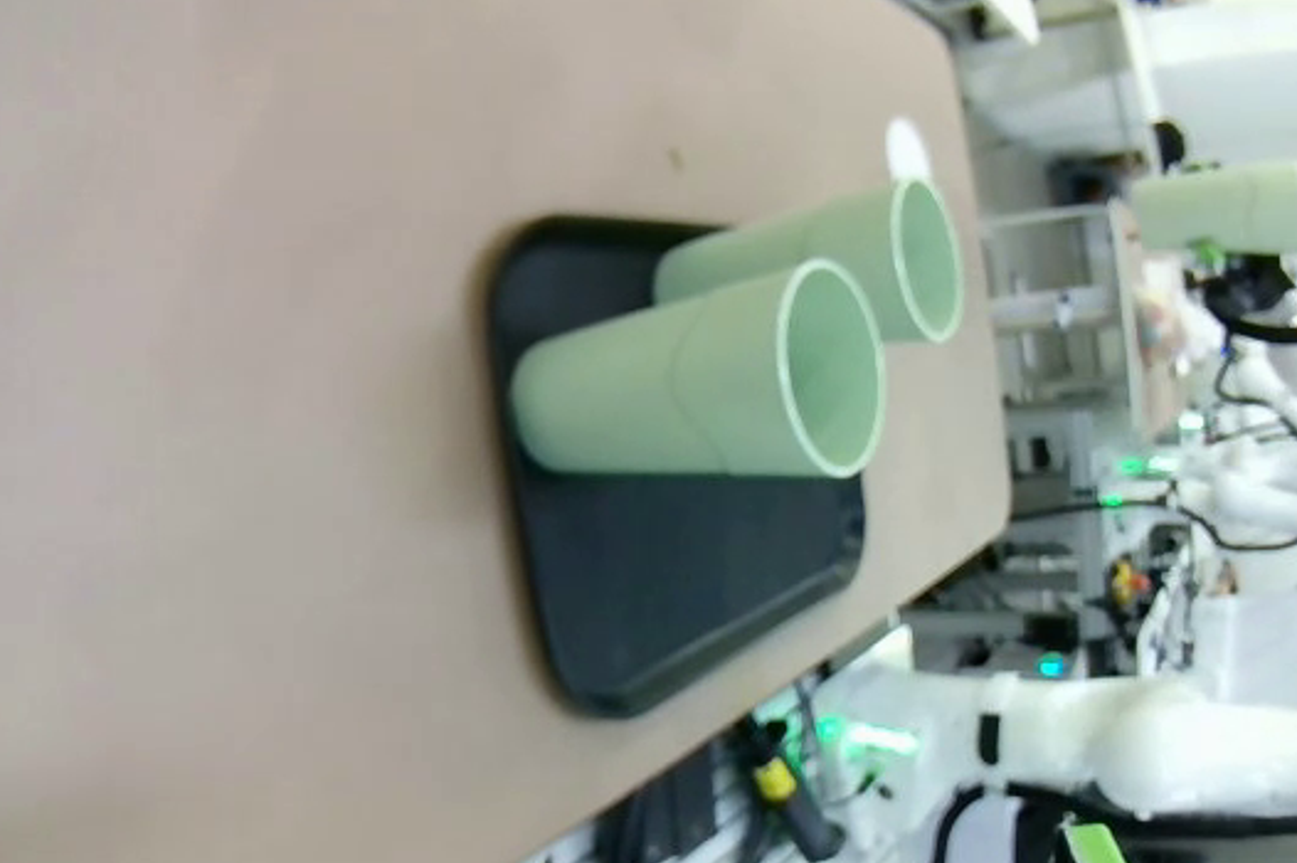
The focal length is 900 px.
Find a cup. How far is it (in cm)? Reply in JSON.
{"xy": [891, 235], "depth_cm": 40.2}
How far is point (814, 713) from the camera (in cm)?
93.7
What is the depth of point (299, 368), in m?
0.322
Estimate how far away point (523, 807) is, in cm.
41.6
